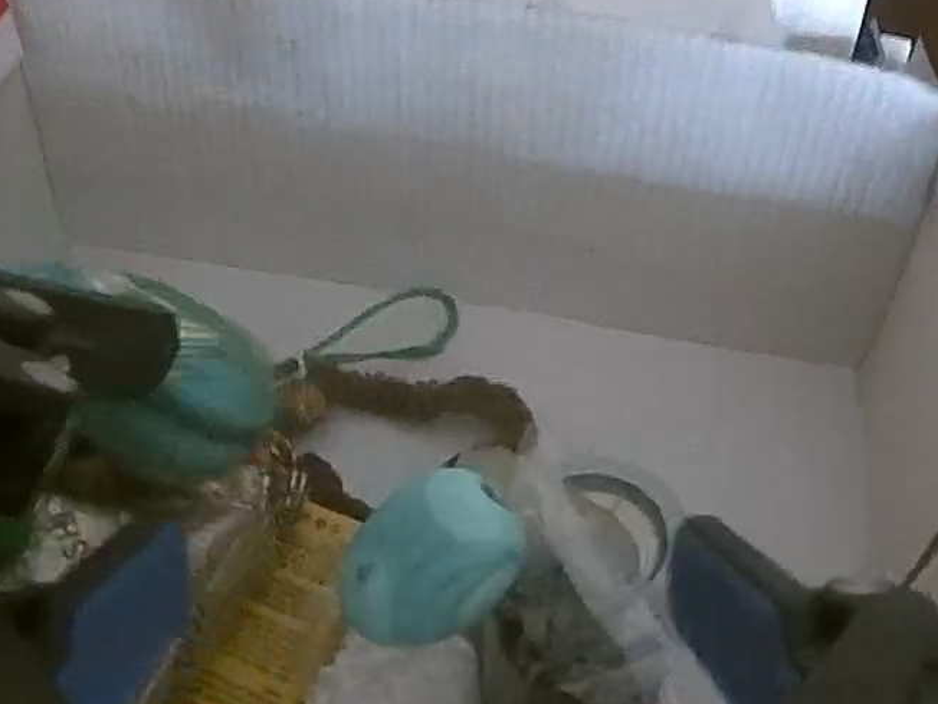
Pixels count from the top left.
camera to the teal toy distance pls
Answer in centimeters.
Answer: 20.0 cm
I'm wondering whether the teal toy is less wide than 5 cm. Reply YES or NO.
Answer: YES
